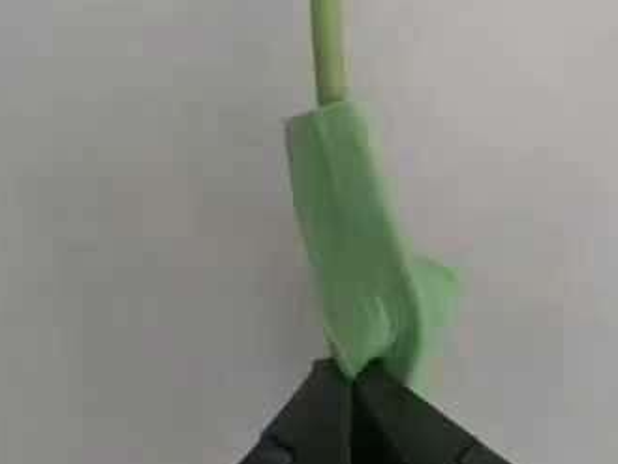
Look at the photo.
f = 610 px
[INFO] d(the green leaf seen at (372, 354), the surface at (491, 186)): 0.068 m
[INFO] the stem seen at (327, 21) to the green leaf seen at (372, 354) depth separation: 0.042 m
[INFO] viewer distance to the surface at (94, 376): 0.160 m
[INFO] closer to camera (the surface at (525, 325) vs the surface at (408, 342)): The surface at (408, 342)
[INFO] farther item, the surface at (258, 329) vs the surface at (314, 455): The surface at (258, 329)
